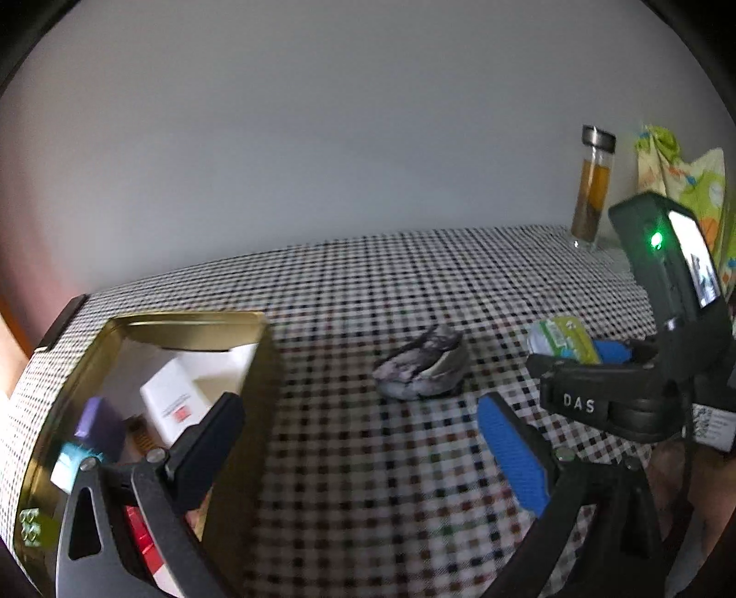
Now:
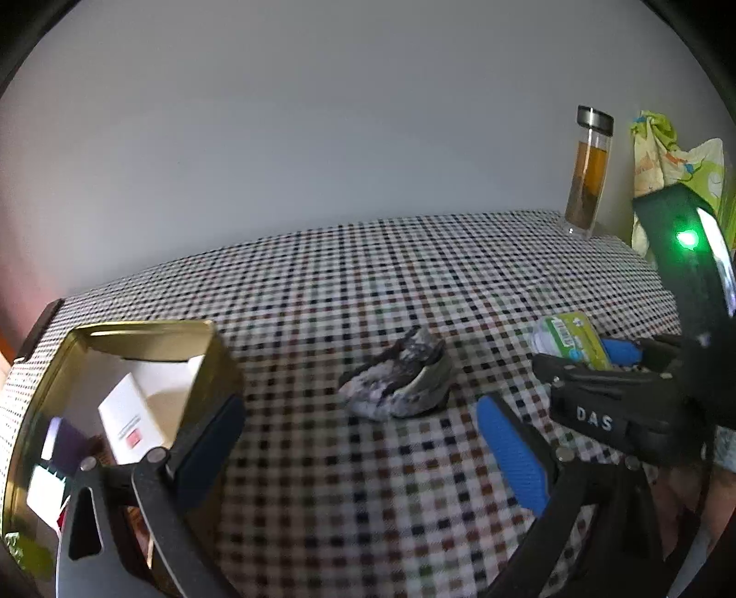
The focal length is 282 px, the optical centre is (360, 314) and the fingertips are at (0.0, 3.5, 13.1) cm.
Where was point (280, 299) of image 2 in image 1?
[313, 299]
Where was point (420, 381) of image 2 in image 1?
[442, 363]
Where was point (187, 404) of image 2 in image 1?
[244, 382]
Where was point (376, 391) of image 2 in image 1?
[405, 372]
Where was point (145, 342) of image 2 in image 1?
[187, 333]
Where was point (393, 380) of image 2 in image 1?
[420, 363]
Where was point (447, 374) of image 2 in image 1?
[464, 362]
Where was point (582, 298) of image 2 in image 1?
[583, 304]
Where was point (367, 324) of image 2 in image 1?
[393, 322]
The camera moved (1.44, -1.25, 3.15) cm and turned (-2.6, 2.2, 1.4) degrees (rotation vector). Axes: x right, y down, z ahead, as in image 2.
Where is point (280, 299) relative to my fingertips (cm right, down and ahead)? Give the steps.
Match in image 1: (313, 299)
Lens distortion: too large to triangulate
Estimated depth: about 25.5 cm
Right of the camera: about -7.4 cm
Down from the camera: about -1.4 cm
Offset = (right, down, depth) - fingertips = (-7.4, -1.4, 25.5) - (0.0, 3.5, 13.1) = (-7.4, -4.9, 12.4) cm
Between the fingers? no
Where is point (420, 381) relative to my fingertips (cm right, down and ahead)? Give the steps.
Match in image 1: (442, 363)
Lens distortion: small
Corrected for the turn = (442, 363) rotated by (2.6, -2.2, -1.4) degrees = (431, 348)
Parallax in y = 348 - 381 = -33 px
Pixels from centre = 348 - 314 = 34 px
Depth = (focal length * move down - pixels from centre * move ahead) / parallax = (282 * (-1.25) - 34 * 3.15) / (-33) = (-352.5 - 107.1) / (-33) = -459.6 / (-33) = 13.9 cm
Right of the camera: about 3.1 cm
Down from the camera: about 3.4 cm
Offset = (right, down, depth) - fingertips = (3.1, 3.4, 13.9) - (0.0, 3.5, 13.1) = (3.1, -0.1, 0.8) cm
Between the fingers? maybe
